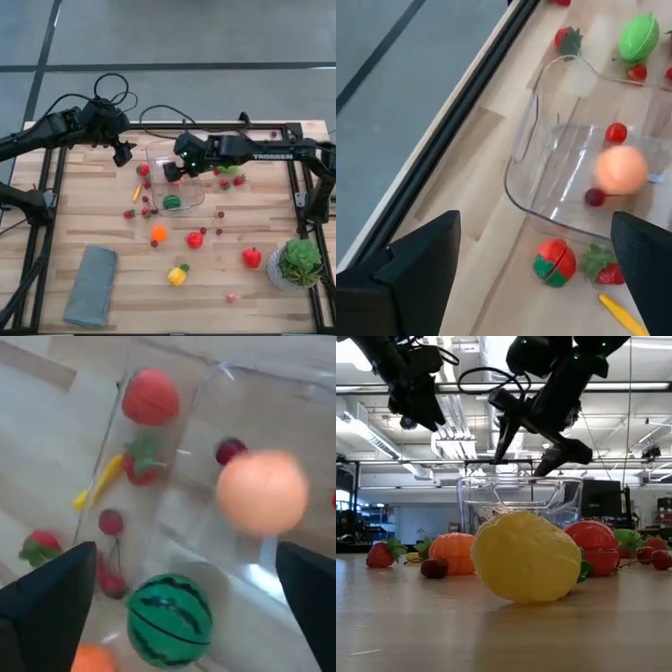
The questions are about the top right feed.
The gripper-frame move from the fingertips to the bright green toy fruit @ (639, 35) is 15.7 cm right, 8.8 cm up and 32.9 cm forward.
